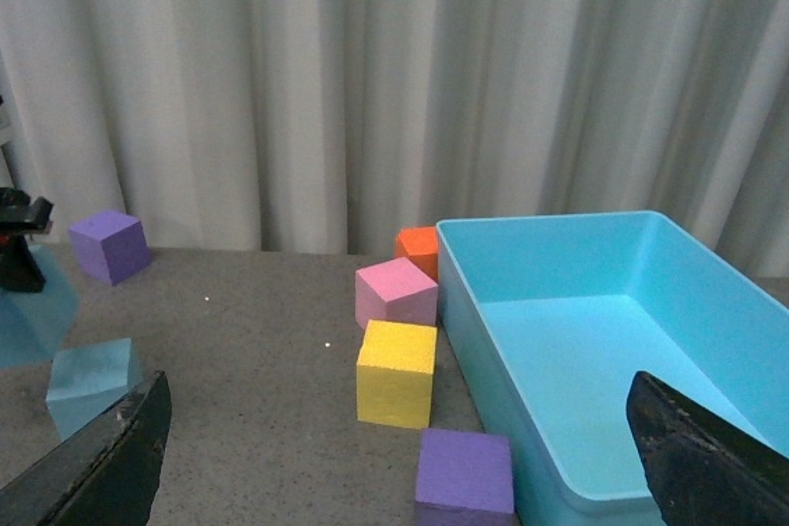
Prompt: Is the purple cube at pixel [463, 479] sitting left or right of the fingertips? Tell me briefly.
Response: The answer is right.

Prompt: How far does the hand have to reach forward to get level with the purple cube at pixel [463, 479]? Give it in cm. Tell me briefly.
Response: Estimated 15.1 cm.

Prompt: How far up or down in the gripper frame must the TCP shift to be aligned with the purple cube at pixel [463, 479]? Give it in cm. Tell me briefly.
Response: Nudge it 21.5 cm down.

